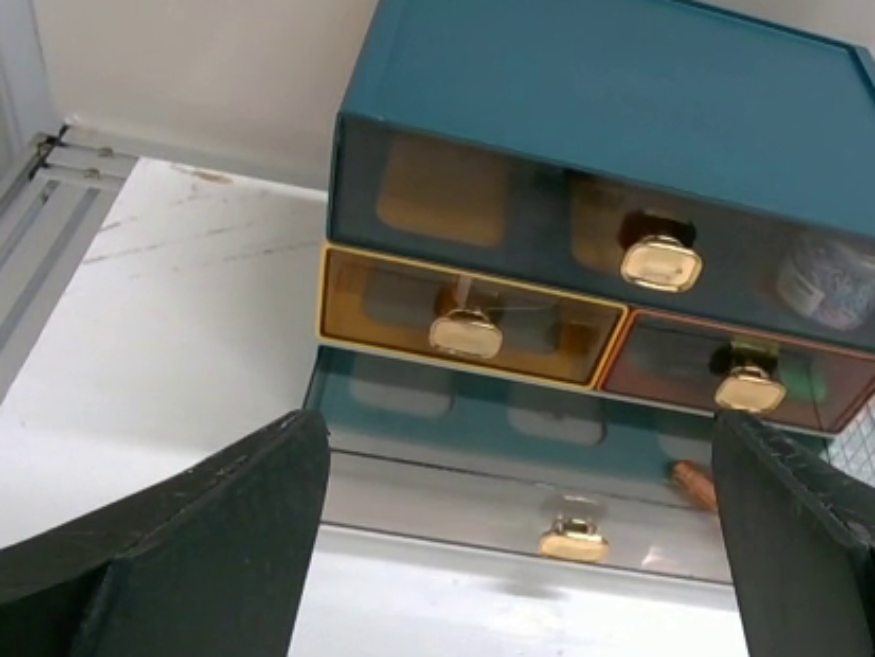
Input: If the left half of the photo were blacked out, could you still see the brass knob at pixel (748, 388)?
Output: yes
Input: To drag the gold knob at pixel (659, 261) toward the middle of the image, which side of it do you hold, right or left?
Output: left
